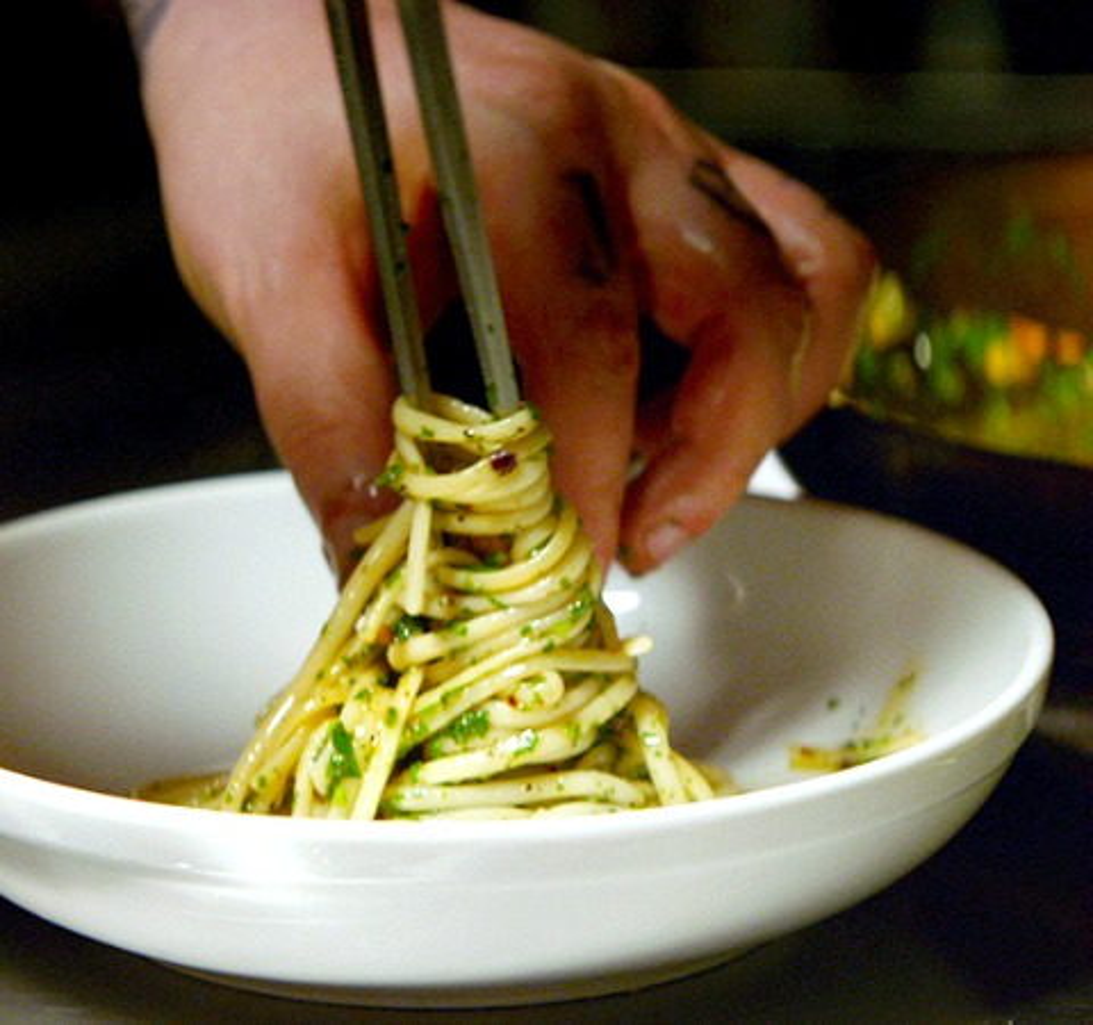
Does the point at (834,789) appear closer to the camera than the strand of spaghetti located at (326,641) in this picture? Format: JSON
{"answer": true}
Which sits further from the lens, the point at (313,74) or the green herb located at (340,757)? Format: JSON
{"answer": "point at (313,74)"}
Report the point-to-point distance between the green herb located at (340,757) and the point at (930,686). [centimeters] Format: JSON
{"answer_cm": 13.9}
How far does the twirled spaghetti located at (467,657) sit from the strand of spaghetti located at (326,641) in centimeters? Format: JSON
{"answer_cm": 3.1}
What is the depth value of the twirled spaghetti located at (467,657) in centimeters? Format: JSON
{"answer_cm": 51.5}
In this picture, how far from the camera is the point at (930,686) in centimeters? Format: JSON
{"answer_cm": 57.8}
Depth to the point at (859,663), please. [centimeters] Format: JSON
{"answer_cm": 60.9}
